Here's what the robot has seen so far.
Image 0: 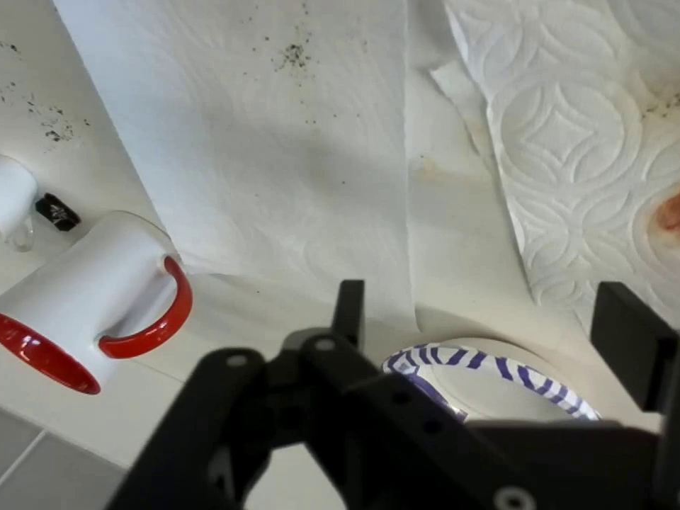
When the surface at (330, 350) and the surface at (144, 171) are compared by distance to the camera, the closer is the surface at (330, 350).
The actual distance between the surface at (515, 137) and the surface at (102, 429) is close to 65.0 centimeters.
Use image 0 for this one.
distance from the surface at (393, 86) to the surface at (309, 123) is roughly 5.2 centimeters
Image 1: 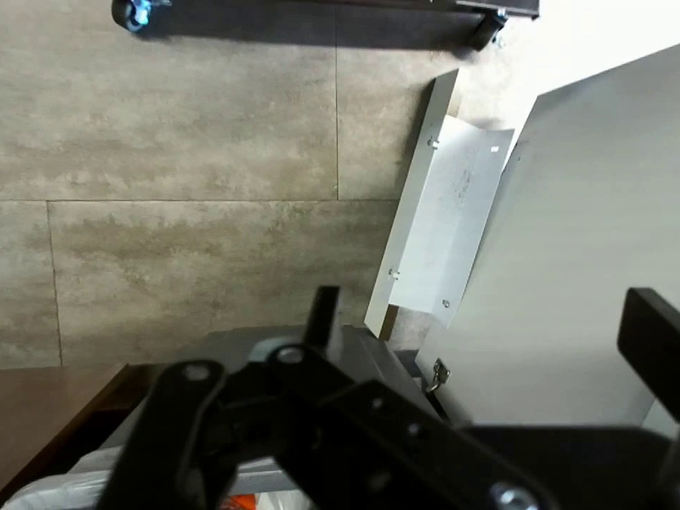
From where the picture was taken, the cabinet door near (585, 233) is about 48.6 centimeters away.
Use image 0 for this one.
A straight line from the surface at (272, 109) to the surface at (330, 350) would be 17.2 centimeters long.
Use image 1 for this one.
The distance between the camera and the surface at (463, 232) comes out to 79.3 centimeters.
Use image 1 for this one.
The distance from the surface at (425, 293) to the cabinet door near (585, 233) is 35.5 centimeters.
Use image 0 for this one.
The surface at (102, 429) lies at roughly 67.5 centimeters from the camera.
